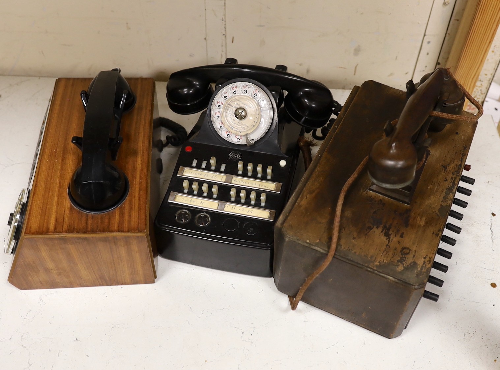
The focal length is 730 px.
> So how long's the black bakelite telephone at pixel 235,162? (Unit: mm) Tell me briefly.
Roughly 273 millimeters at its longest.
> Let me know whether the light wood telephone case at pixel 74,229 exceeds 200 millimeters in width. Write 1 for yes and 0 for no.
0
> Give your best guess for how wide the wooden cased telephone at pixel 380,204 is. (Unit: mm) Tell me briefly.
Approximately 191 millimeters.
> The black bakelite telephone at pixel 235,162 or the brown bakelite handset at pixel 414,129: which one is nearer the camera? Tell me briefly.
Looks like the brown bakelite handset.
